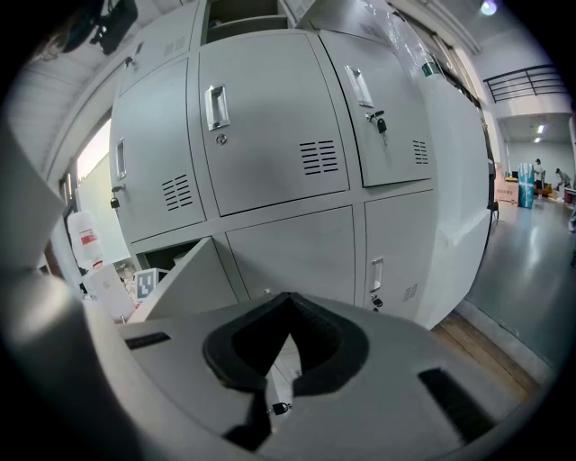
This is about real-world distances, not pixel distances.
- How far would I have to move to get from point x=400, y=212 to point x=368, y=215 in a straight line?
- Just about 102 mm.
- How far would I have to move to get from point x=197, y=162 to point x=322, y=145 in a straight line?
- Just about 238 mm.
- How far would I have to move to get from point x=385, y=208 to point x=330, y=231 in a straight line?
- Just about 144 mm.
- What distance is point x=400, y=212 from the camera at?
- Approximately 276 mm.
